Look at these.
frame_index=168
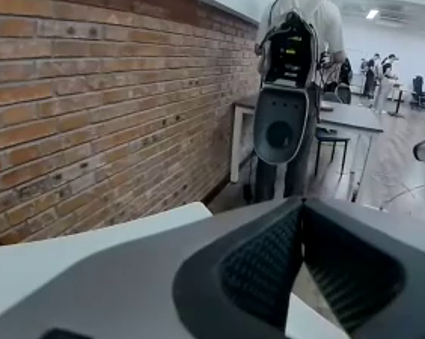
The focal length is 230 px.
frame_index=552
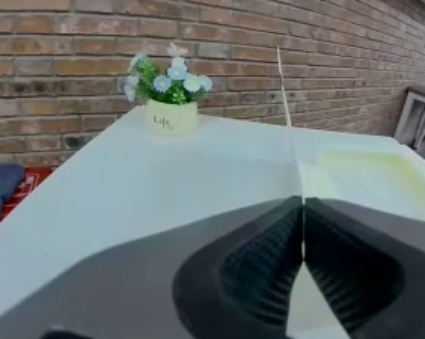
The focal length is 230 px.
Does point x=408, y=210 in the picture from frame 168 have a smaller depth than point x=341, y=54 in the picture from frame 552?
No
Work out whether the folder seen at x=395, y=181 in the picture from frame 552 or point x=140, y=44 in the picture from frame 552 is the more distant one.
point x=140, y=44 in the picture from frame 552
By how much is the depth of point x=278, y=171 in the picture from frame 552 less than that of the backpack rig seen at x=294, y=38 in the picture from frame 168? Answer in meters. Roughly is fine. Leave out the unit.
0.6
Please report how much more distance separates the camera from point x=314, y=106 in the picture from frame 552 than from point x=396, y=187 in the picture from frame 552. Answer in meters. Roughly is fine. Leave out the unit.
0.6
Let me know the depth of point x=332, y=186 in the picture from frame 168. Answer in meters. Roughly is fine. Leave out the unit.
2.1
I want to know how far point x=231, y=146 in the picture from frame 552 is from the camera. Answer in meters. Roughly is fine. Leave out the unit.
0.5
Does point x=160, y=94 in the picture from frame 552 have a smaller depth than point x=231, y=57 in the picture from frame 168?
Yes
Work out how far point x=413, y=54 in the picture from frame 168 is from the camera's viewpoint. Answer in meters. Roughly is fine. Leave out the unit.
3.3
